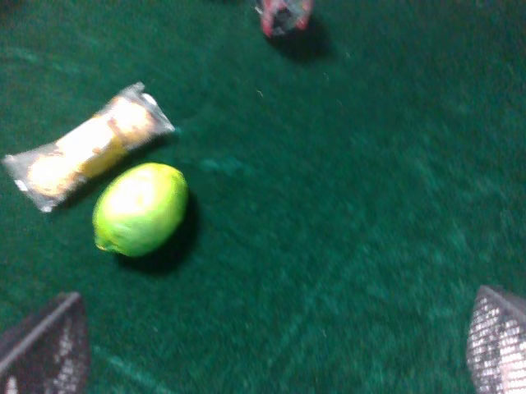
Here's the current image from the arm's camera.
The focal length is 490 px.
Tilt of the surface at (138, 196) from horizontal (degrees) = 10°
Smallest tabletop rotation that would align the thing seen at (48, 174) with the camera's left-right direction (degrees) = 37°
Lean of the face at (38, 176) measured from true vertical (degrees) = 70°
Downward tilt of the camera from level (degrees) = 75°
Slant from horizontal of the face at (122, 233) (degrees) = 37°
